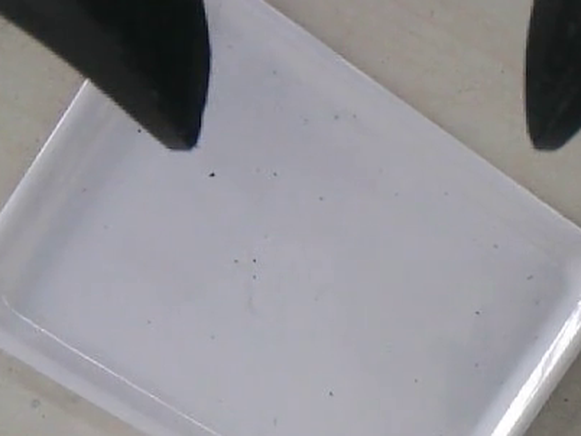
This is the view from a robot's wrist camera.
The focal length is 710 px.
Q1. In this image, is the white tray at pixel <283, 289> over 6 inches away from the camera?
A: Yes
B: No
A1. A: Yes

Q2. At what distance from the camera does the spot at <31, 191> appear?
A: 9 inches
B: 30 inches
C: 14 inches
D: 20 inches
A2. C: 14 inches

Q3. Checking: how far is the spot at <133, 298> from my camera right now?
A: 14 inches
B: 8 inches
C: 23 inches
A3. A: 14 inches

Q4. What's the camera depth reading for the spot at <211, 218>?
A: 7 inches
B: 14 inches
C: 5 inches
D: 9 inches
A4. B: 14 inches

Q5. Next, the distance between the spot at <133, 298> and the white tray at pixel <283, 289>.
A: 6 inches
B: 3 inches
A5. B: 3 inches

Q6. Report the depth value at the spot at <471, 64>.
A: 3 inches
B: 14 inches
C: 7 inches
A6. B: 14 inches

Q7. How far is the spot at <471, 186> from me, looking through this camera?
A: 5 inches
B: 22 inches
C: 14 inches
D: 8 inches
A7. C: 14 inches

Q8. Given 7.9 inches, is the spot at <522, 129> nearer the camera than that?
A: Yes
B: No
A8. B: No

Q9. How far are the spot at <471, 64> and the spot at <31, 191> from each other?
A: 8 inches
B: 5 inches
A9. A: 8 inches

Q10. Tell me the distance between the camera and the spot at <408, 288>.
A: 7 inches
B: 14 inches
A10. B: 14 inches

